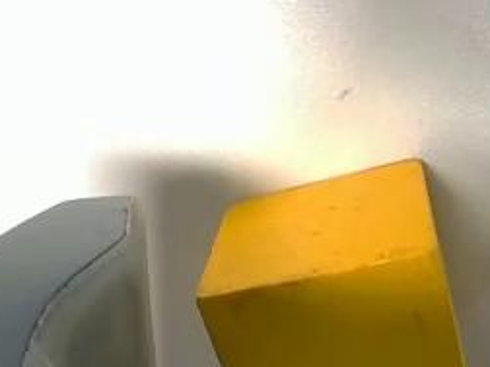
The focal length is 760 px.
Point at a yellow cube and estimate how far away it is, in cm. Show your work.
Pixel: (325, 307)
Edge pixels: (215, 351), (449, 302)
Span in the image = √((449 - 215)² + (351 - 302)²) = 239 px
True span ≈ 3.8 cm
Distance from the camera = focal length · true span / span in the image = 760 · 3.8 / 239 = 12.1 cm
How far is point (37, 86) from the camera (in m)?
0.16
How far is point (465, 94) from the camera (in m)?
0.14
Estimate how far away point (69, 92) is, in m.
0.16
